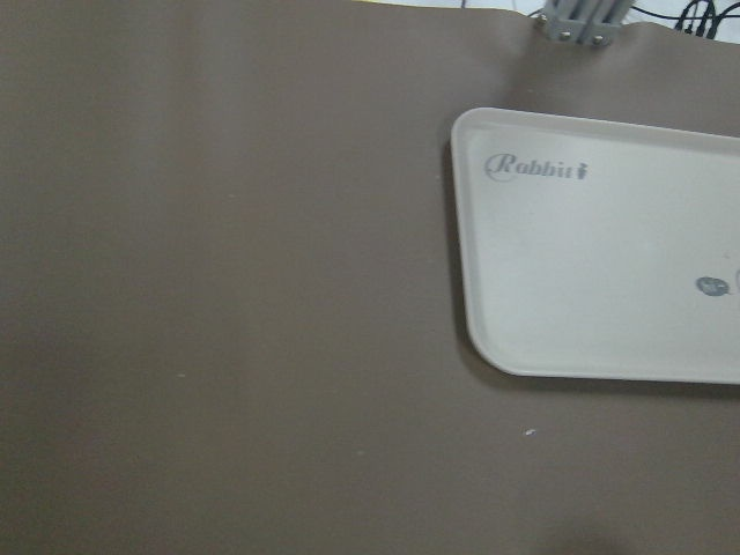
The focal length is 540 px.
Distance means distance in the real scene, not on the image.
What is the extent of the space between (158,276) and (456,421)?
214mm

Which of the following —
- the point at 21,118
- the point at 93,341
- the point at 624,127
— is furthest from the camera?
the point at 624,127

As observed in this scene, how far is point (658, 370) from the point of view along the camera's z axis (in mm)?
377

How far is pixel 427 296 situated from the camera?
1.231 feet

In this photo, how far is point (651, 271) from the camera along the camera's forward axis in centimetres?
41.1

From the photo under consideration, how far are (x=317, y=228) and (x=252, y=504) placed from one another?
0.18m

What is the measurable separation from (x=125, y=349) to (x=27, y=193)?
133mm

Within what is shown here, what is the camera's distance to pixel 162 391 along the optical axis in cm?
32.5

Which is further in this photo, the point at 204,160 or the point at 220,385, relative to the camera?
the point at 204,160

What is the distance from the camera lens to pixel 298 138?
41.2 cm

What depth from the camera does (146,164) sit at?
1.259ft

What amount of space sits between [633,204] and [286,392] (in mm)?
311

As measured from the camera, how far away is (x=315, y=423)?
330mm

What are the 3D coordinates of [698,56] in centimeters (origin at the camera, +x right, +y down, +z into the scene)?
(32.0, -21.9, 52.1)

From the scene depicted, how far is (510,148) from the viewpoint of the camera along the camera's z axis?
1.433 feet

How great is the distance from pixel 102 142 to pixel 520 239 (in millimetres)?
314

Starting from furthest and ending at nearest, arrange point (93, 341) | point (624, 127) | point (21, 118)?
point (624, 127) > point (21, 118) > point (93, 341)

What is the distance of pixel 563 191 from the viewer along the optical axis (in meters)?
0.43

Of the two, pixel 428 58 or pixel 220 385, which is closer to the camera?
pixel 220 385

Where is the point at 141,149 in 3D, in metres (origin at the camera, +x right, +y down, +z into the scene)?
(-0.165, -0.094, 0.388)

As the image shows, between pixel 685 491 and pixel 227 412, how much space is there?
0.976 feet

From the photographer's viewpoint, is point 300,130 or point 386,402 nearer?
point 386,402

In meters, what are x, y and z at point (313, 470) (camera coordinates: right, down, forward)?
(-0.034, 0.113, 0.320)
